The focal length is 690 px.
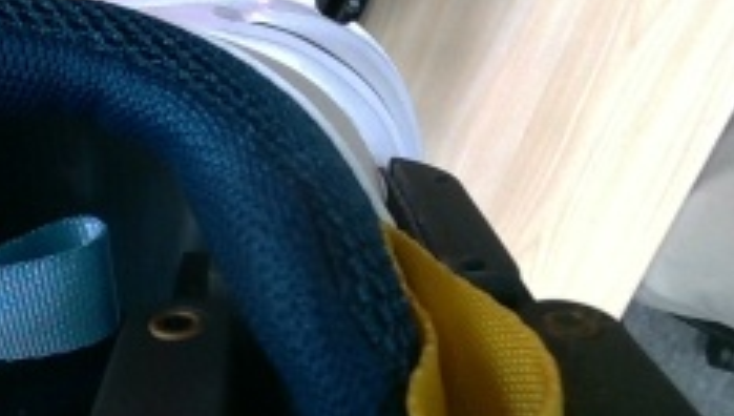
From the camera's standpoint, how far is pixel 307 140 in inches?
2.98

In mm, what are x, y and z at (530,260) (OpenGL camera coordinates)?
(109, -35, -488)

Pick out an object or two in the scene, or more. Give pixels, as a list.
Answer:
- white-soled shoe [77, 206]

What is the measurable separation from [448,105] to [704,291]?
0.908 feet

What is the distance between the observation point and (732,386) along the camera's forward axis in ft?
3.741

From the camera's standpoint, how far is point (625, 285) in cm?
48.2

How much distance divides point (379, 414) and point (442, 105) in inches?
16.55

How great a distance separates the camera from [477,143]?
1.572 feet

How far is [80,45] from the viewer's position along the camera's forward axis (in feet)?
0.231

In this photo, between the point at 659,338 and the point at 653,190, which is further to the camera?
the point at 659,338

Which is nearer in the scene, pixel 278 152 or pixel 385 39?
pixel 278 152

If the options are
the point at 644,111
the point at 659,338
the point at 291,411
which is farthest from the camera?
the point at 659,338

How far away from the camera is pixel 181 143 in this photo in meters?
0.072

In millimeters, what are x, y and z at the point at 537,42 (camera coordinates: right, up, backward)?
(110, 109, -462)

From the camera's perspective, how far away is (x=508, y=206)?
19.06 inches

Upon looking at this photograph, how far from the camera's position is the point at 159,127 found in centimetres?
7.2
